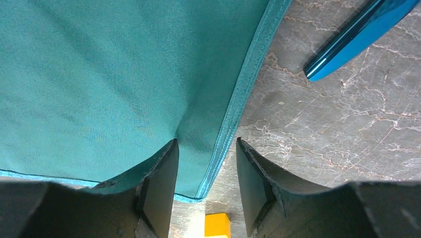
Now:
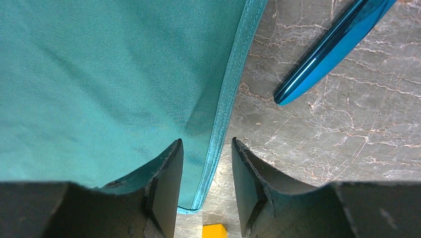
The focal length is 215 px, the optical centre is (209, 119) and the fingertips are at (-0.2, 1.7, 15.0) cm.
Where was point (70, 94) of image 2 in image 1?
[66, 61]
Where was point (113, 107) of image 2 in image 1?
[117, 78]
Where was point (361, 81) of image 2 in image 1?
[405, 55]
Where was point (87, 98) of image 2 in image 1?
[86, 67]
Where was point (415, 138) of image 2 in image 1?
out of view
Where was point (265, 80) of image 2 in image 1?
[297, 50]
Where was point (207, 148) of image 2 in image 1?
[217, 132]
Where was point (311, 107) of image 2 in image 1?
[343, 85]
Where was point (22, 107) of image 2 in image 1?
[6, 77]
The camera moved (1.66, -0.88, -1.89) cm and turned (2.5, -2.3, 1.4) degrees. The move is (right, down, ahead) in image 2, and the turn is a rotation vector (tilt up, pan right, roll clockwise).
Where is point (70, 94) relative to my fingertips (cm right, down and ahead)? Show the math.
Match in image 1: (66, 61)
Lens distortion: small
Corrected for the turn = (66, 61) rotated by (-2.5, 2.3, -1.4) degrees = (78, 76)
Shift in y = 76 − 94 = -18 px
Pixels from centre = 76 − 119 = -43 px
Depth = (focal length × move down − pixels from centre × move ahead) ÷ shift = (215 × (-0.88) − (-43) × (-1.89)) ÷ (-18) = (-189.2 − 81.27) ÷ (-18) = -270.47 ÷ (-18) = 15.0 cm
Right of the camera = (x − centre x) × depth ÷ focal length = (70 − 209) × 15.0 ÷ 215 = -9.7 cm
Down from the camera = (y − centre y) × depth ÷ focal length = (94 − 119) × 15.0 ÷ 215 = -1.7 cm
From the fingertips = (right, down, depth) − fingertips = (-9.7, -1.7, 15.0) − (-0.2, 1.7, 15.0) = (-9.5, -3.4, 0.0) cm
Between the fingers? no
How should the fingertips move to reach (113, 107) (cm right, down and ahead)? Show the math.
Match in image 1: (117, 78)
Lens distortion: small
Corrected for the turn = (117, 78) rotated by (-2.5, 2.3, -1.4) degrees = (127, 90)
Shift in y = 90 − 107 = -17 px
Pixels from centre = 90 − 119 = -29 px
Depth = (focal length × move down − pixels from centre × move ahead) ÷ shift = (215 × (-0.88) − (-29) × (-1.89)) ÷ (-17) = (-189.2 − 54.81) ÷ (-17) = -244.01 ÷ (-17) = 14.4 cm
Right of the camera = (x − centre x) × depth ÷ focal length = (113 − 209) × 14.4 ÷ 215 = -6.4 cm
Down from the camera = (y − centre y) × depth ÷ focal length = (107 − 119) × 14.4 ÷ 215 = -0.8 cm
From the fingertips = (right, down, depth) − fingertips = (-6.4, -0.8, 14.4) − (-0.2, 1.7, 15.0) = (-6.2, -2.5, -0.6) cm
Between the fingers? no
